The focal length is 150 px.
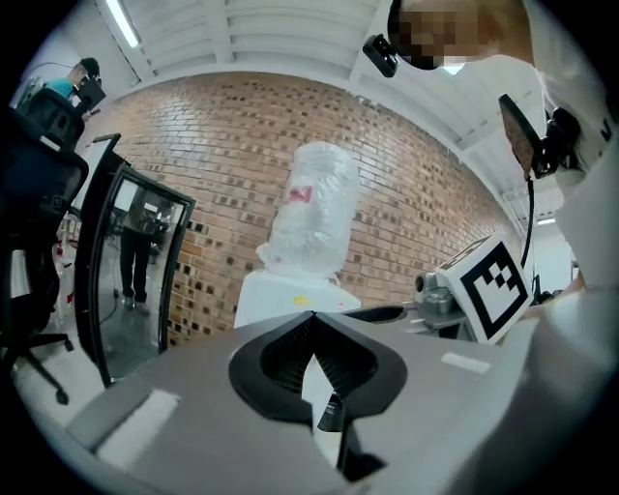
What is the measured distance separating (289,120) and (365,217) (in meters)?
0.813

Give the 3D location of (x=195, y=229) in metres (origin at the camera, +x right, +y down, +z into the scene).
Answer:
(-0.618, -0.085, 0.658)

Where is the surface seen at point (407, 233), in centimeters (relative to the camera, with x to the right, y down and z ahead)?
(62.9, -7.8, 85.1)

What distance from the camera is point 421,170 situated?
93.4cm

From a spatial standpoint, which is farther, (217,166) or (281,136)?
(281,136)

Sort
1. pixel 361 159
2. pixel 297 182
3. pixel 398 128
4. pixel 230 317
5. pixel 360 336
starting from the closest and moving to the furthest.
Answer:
pixel 360 336 < pixel 297 182 < pixel 230 317 < pixel 361 159 < pixel 398 128

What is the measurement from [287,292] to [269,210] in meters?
0.532

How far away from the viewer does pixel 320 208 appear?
1.283 ft

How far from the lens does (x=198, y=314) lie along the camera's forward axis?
2.051 feet

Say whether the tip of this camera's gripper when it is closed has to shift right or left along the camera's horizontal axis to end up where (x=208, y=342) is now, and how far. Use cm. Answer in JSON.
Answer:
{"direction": "left", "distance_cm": 5.7}

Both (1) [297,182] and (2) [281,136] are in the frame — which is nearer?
(1) [297,182]

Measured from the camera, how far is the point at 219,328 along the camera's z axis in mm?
637

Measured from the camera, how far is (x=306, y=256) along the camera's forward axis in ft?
1.288

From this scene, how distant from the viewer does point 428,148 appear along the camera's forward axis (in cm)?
99.6

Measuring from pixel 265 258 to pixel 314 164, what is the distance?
1.017ft

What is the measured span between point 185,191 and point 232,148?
380mm

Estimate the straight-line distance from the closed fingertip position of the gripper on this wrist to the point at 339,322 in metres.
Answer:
0.024

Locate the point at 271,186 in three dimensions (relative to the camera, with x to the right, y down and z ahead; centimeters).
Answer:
(-21.7, -32.1, 73.9)

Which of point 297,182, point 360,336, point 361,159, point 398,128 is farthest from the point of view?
point 398,128

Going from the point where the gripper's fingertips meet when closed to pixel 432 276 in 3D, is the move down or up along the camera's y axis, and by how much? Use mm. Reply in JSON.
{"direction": "up", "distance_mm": 21}

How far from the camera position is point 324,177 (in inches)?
15.65

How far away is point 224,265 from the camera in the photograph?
0.672m

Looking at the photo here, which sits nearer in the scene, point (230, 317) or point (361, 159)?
point (230, 317)

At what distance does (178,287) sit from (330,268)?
821 mm

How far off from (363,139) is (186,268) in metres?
1.373

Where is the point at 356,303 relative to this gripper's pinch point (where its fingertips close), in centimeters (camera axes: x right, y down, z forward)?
(10.3, 9.0, 22.8)

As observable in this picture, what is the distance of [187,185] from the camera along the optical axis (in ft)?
2.171
